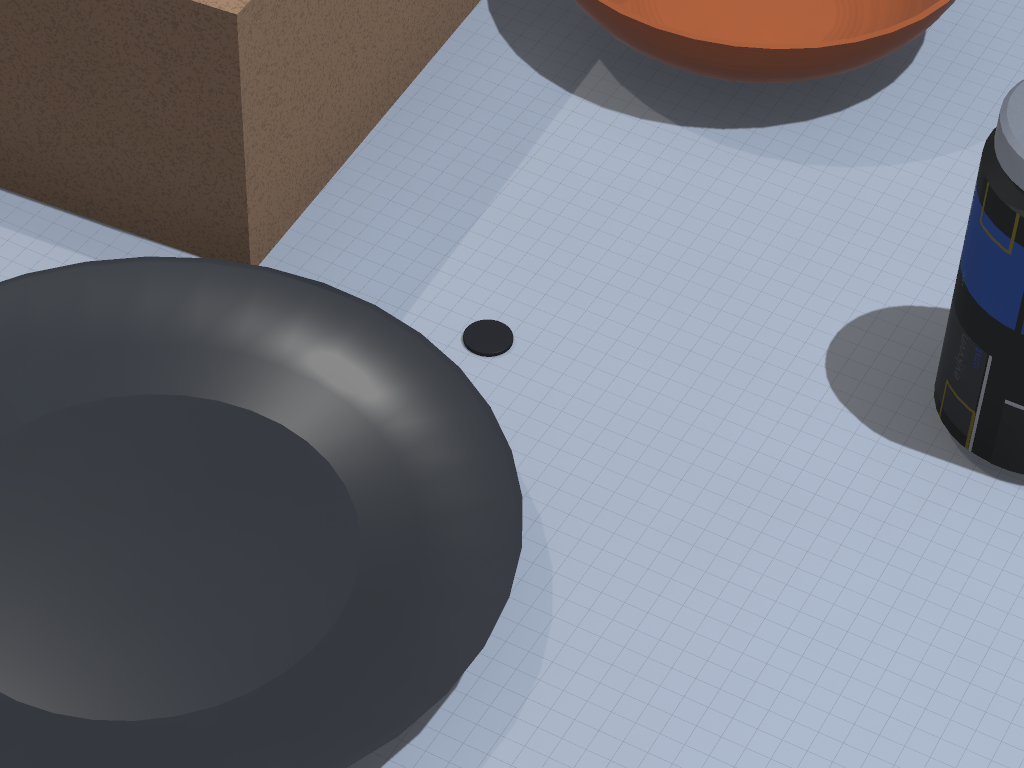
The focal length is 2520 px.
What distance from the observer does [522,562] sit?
33.61 inches

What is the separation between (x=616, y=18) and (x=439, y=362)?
190mm

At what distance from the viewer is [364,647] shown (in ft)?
2.667

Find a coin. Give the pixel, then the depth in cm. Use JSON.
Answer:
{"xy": [488, 338], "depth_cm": 93.0}

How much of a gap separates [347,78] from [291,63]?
56 millimetres

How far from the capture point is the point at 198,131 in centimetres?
91.8

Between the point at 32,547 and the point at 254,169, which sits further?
the point at 254,169

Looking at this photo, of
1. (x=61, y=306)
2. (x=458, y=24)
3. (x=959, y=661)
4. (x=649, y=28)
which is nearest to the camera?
(x=959, y=661)

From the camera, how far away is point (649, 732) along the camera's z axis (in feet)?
2.635

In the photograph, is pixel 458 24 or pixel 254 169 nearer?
pixel 254 169

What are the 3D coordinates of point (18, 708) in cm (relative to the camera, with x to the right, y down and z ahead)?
(-15.6, 10.2, 79.6)

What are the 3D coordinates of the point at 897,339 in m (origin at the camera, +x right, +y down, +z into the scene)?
(0.144, -0.017, 0.940)

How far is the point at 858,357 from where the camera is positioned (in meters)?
0.932

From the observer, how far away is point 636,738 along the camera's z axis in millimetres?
801

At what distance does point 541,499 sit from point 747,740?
0.401 feet

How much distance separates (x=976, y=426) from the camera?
881 mm

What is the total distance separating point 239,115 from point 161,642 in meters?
0.200

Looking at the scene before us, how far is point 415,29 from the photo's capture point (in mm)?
1029
